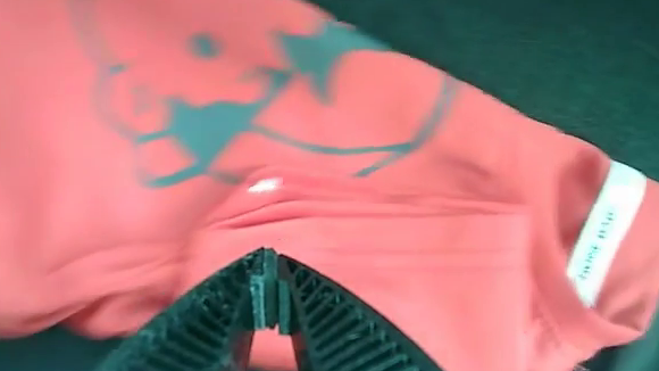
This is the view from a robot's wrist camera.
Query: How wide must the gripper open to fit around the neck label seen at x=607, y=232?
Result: 0.5 inches
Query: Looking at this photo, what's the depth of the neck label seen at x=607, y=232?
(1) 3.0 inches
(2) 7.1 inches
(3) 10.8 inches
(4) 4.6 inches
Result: (2) 7.1 inches
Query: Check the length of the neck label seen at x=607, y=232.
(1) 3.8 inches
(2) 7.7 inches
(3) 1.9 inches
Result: (3) 1.9 inches
